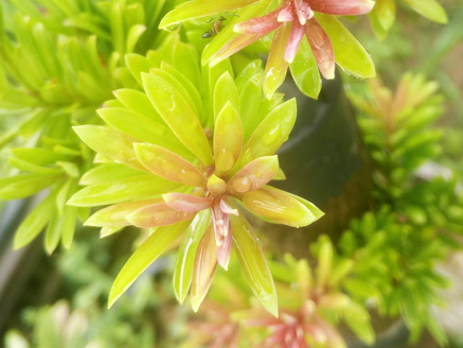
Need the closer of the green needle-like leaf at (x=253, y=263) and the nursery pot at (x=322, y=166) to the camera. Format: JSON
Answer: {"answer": "green needle-like leaf"}
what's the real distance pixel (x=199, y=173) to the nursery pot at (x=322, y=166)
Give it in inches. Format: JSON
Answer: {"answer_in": 2.9}
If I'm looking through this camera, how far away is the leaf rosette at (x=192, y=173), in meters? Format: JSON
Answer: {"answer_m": 0.218}
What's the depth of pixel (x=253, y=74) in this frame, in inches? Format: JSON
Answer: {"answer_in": 8.9}
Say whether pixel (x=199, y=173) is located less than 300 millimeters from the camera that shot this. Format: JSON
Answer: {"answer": true}
